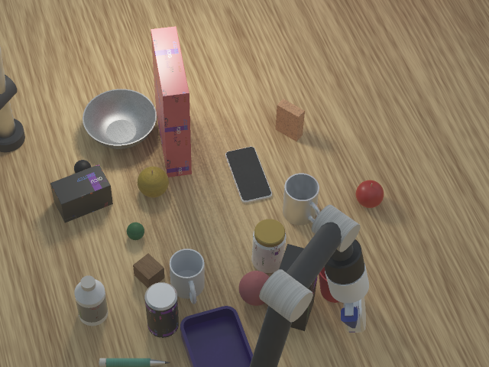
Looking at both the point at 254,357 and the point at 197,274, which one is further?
the point at 197,274

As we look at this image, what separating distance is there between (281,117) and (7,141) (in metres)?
0.64

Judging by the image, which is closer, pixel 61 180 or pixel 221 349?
pixel 221 349

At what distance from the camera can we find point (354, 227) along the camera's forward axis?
6.339 ft

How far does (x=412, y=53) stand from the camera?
2804mm

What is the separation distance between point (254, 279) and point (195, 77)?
648 millimetres

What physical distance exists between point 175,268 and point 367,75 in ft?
2.46

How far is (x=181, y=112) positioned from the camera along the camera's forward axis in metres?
2.38

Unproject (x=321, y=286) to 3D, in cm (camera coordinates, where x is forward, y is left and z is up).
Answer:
(234.1, -16.3, -21.8)

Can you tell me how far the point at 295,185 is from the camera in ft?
8.14

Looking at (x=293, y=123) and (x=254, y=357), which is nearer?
(x=254, y=357)

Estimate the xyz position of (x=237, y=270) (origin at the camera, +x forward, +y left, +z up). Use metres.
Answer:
(2.409, 0.016, -0.189)

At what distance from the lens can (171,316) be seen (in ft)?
7.37

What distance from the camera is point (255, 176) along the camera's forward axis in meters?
2.55

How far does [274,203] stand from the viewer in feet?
8.26

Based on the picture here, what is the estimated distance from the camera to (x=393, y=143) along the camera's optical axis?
103.54 inches

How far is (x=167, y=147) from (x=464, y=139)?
72.2 cm
